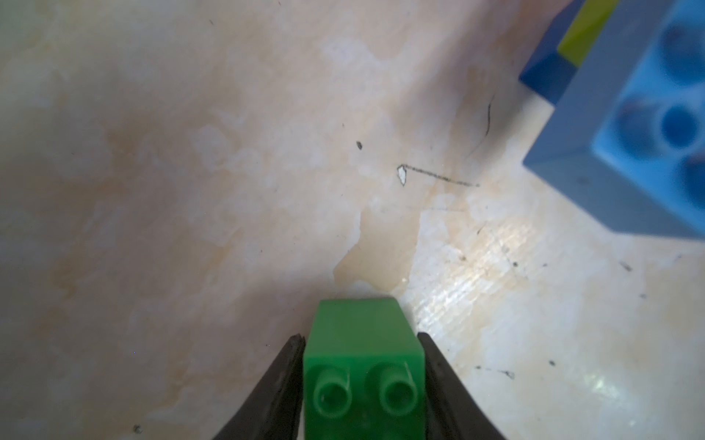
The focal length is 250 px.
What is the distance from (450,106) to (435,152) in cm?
1.9

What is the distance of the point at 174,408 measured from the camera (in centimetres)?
9.9

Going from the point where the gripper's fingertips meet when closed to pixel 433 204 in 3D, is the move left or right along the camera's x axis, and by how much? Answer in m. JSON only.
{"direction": "right", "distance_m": 0.032}

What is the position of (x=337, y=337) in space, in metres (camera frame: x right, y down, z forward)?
(-0.005, 0.035, 0.073)

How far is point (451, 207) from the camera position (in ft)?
0.34

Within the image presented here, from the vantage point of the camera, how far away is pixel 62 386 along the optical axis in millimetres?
97

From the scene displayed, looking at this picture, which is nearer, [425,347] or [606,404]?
[425,347]

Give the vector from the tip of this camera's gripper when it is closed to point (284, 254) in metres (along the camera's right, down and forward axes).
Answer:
(-0.029, -0.034, 0.005)

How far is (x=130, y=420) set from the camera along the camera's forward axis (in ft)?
0.32

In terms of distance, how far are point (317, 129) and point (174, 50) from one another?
63 mm

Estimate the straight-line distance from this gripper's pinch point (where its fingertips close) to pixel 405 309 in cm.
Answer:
2.5

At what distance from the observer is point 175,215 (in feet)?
0.32

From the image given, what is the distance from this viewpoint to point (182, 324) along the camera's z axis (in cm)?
9.9

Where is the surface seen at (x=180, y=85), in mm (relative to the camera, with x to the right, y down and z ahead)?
(-70, -47, 98)

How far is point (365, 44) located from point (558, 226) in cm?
10.8

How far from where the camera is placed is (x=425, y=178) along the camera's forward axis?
0.10 m

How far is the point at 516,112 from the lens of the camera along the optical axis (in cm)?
10.4

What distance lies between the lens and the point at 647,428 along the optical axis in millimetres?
107

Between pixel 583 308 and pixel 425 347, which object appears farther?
pixel 583 308

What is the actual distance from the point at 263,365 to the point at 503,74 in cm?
15.1

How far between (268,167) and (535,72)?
111mm

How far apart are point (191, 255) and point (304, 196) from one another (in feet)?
0.17

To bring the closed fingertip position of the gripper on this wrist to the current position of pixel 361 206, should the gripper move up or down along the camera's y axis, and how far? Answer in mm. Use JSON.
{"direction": "up", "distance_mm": 52}

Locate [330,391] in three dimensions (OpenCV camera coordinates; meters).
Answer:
(-0.006, 0.043, 0.063)
